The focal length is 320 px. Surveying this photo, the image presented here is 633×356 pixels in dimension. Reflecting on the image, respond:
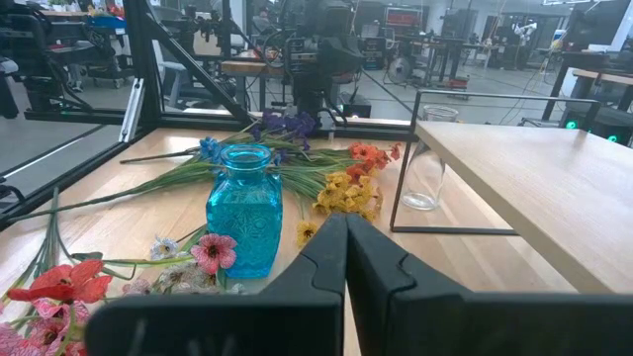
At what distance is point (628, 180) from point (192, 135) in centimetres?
68.6

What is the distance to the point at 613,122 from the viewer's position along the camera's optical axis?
232.3 cm

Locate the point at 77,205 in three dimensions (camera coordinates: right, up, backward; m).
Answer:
(-0.310, -0.035, -0.414)

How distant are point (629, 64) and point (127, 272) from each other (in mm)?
3783

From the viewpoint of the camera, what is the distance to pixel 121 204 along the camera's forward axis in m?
0.431

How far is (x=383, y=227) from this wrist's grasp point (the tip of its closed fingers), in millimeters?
322

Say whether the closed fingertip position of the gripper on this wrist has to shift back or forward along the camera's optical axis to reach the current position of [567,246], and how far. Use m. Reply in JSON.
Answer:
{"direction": "forward", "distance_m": 0.041}

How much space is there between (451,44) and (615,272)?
436.5 cm

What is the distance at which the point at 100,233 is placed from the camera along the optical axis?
1.210ft

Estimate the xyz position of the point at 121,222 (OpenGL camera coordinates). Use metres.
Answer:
(-0.240, -0.054, -0.394)

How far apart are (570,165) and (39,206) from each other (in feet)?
1.945

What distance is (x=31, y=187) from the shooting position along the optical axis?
0.457 meters

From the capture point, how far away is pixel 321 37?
1.820ft

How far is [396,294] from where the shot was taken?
60mm

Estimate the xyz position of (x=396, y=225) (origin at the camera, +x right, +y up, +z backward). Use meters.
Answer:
(0.107, -0.063, -0.425)

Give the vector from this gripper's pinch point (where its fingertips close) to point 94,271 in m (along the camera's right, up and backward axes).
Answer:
(-0.120, -0.028, -0.048)

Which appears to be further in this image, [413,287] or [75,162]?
[75,162]

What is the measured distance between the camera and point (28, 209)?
1.338ft

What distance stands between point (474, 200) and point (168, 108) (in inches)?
27.61

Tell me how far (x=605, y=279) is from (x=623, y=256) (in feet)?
0.085

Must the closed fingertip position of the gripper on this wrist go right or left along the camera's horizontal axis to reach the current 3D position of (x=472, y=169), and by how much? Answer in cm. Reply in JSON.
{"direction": "right", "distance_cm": 10.3}

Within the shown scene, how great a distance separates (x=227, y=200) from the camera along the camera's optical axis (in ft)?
0.899

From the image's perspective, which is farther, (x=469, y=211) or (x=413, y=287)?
(x=469, y=211)

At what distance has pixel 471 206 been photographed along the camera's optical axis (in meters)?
0.485

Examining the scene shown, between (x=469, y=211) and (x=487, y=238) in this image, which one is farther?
(x=469, y=211)

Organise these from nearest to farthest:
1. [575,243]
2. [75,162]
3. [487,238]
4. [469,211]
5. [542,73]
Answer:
[575,243], [487,238], [469,211], [75,162], [542,73]

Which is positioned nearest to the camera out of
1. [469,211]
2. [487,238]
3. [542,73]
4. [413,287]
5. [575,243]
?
[413,287]
